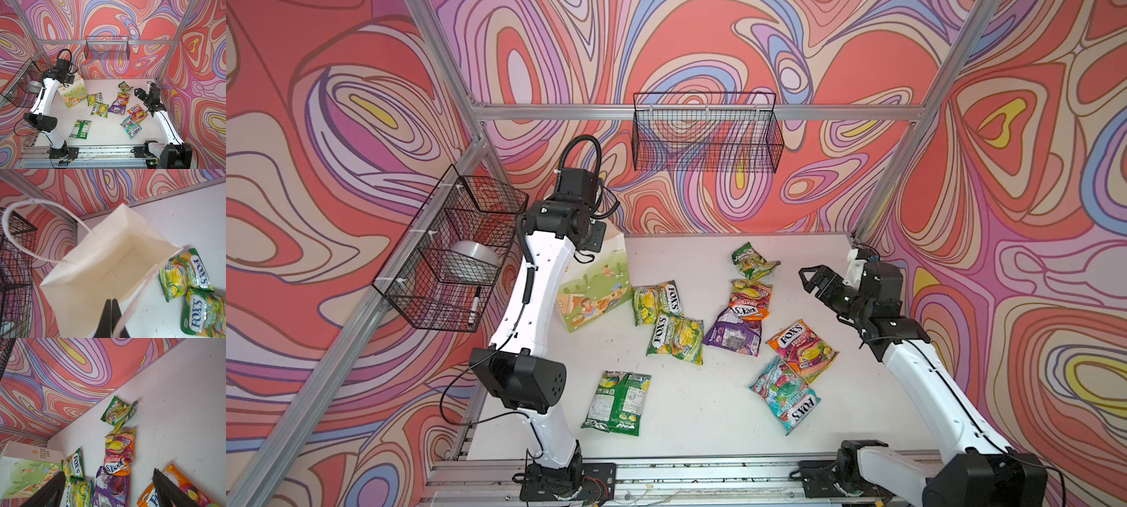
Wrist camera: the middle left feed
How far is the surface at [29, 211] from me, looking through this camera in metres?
In camera coordinates, the surface at [29, 211] has a depth of 0.338 m.
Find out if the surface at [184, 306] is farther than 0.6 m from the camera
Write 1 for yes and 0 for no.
0
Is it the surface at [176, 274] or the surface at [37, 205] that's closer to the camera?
Of the surface at [176, 274] and the surface at [37, 205], nearest the camera position is the surface at [176, 274].
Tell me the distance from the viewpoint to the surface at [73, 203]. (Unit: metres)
The surface at [73, 203] appears at a camera distance of 0.446 m.
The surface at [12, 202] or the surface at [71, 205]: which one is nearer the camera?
Measured from the camera, the closer of the surface at [12, 202] and the surface at [71, 205] is the surface at [12, 202].
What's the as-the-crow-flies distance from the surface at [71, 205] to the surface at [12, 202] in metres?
Going straight from the surface at [71, 205] to the surface at [12, 202] covers 0.211 m.
